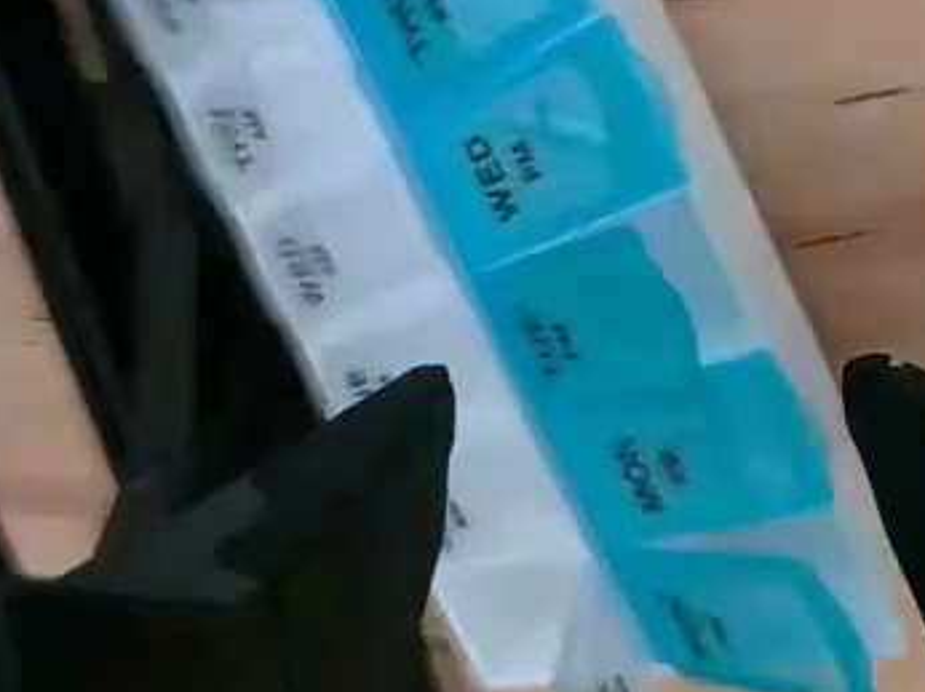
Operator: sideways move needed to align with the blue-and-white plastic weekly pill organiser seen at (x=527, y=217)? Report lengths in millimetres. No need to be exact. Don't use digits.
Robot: Left twenty millimetres
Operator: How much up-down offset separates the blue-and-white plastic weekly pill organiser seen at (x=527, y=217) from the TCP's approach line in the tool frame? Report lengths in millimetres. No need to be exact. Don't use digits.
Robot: Up nine millimetres
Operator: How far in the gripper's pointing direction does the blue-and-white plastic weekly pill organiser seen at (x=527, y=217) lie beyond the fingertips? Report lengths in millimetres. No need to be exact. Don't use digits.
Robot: Forty-seven millimetres
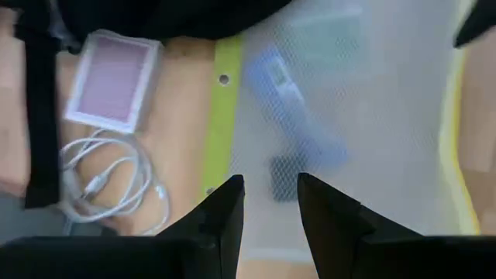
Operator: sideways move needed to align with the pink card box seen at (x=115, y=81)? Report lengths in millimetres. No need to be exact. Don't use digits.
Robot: Left one hundred thirty-nine millimetres
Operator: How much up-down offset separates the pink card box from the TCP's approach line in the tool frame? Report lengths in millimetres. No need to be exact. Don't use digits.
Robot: Up twenty-eight millimetres
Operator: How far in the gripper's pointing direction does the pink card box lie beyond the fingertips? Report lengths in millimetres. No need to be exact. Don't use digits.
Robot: One hundred forty-four millimetres
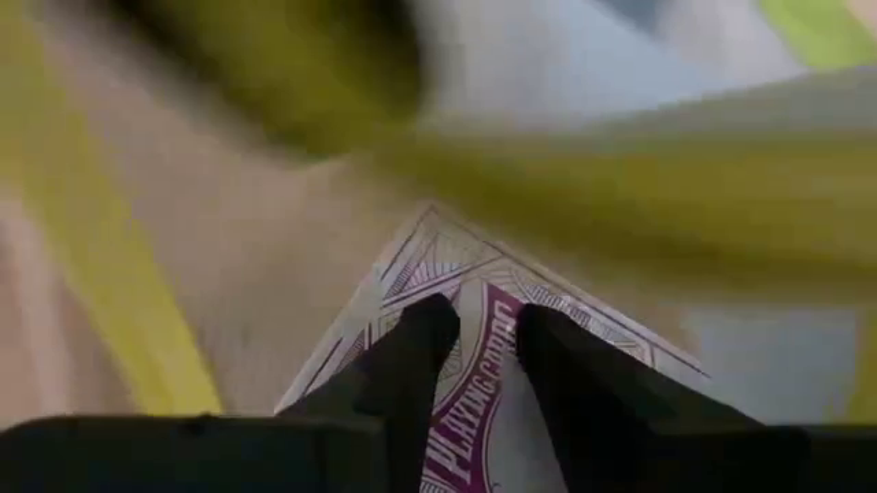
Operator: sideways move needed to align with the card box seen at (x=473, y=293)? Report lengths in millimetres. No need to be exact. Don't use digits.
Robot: Left two millimetres
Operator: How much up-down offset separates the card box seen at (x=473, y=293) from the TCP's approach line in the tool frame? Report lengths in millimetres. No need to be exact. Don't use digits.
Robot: Up six millimetres
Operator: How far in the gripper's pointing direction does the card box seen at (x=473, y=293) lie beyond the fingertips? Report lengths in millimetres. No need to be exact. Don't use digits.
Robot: Five millimetres
